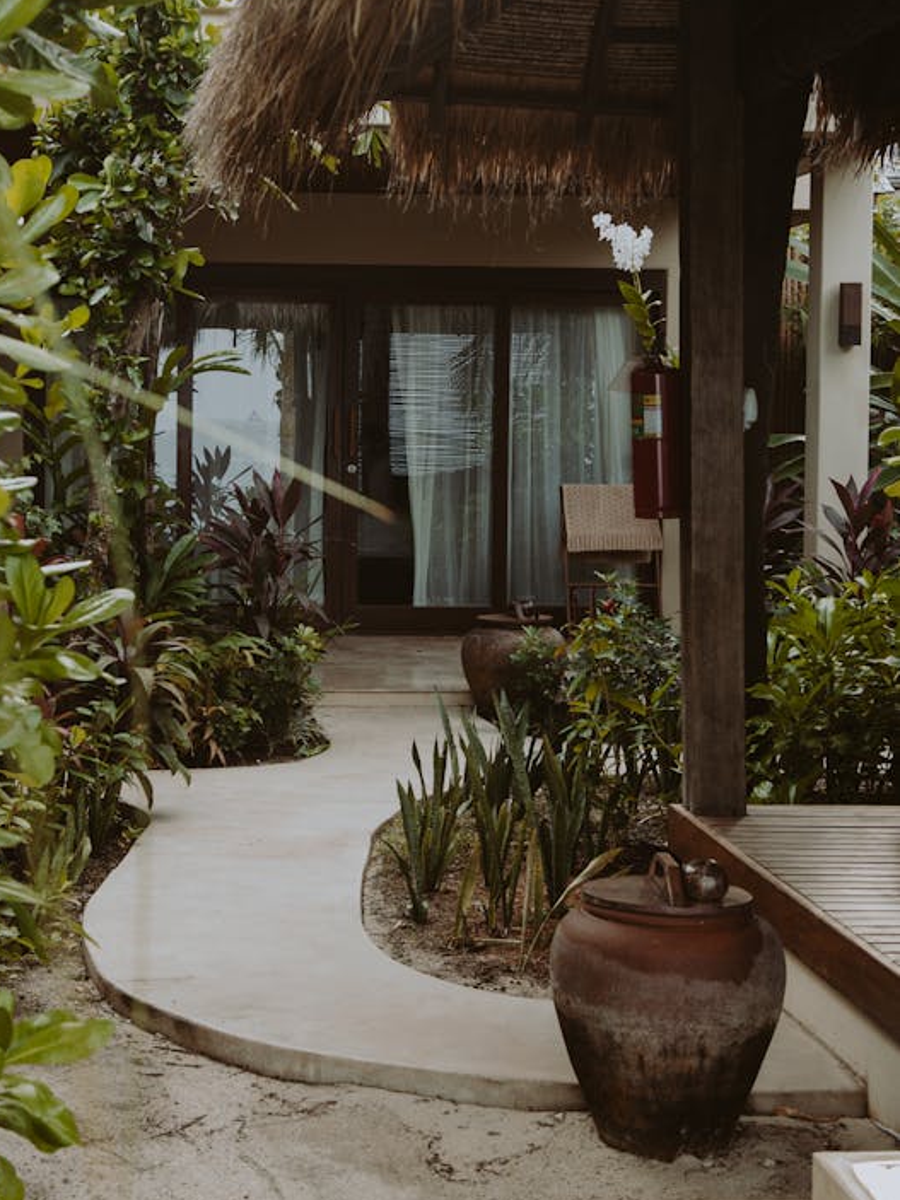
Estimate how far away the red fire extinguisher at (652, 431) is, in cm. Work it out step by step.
Opposite edges: (655, 362), (655, 521)
Actual size ~ 40.9 cm
Apparent size = 521 - 362 = 159 px
Focal length ~ 1580 px
Distance = focal length * actual size / apparent size = 1580 * 40.9 / 159 = 406.4 cm
